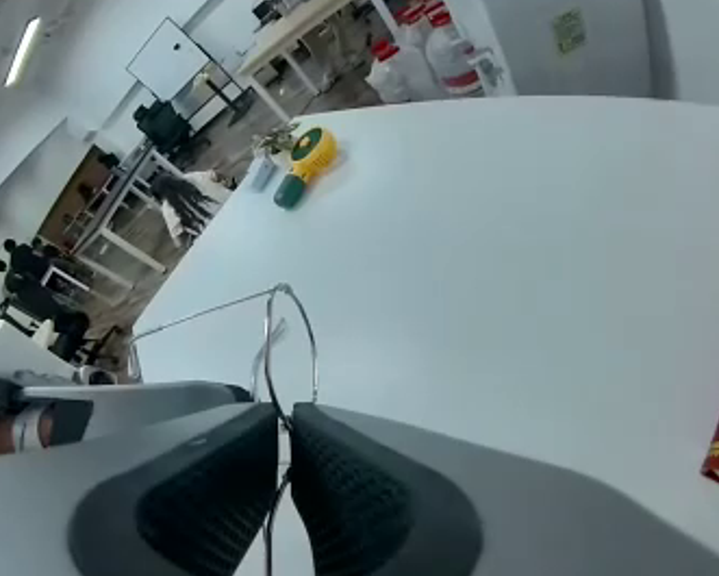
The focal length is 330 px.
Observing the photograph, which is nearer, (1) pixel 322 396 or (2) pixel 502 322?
(2) pixel 502 322

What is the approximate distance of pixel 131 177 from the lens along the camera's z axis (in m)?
2.570

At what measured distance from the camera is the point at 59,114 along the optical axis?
3864 millimetres

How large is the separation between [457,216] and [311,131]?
0.303 m

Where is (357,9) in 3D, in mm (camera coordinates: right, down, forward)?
(132, -3495, 3368)

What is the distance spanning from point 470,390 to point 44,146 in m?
7.132

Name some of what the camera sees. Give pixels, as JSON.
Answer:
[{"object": "wire", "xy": [272, 542]}]

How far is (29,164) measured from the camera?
3719 millimetres

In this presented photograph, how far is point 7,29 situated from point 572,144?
6.105 metres

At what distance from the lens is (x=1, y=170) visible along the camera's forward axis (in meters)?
3.203

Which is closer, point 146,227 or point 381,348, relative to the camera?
point 381,348

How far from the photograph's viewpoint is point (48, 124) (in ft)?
12.270

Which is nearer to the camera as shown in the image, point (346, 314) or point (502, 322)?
point (502, 322)

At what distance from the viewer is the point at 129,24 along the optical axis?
126.96 inches

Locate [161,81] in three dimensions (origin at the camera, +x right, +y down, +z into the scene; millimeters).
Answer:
(-3103, -3337, 4055)

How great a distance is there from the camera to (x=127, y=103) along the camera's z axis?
4215mm

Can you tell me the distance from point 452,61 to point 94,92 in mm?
6093

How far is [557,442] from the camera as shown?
0.647 feet
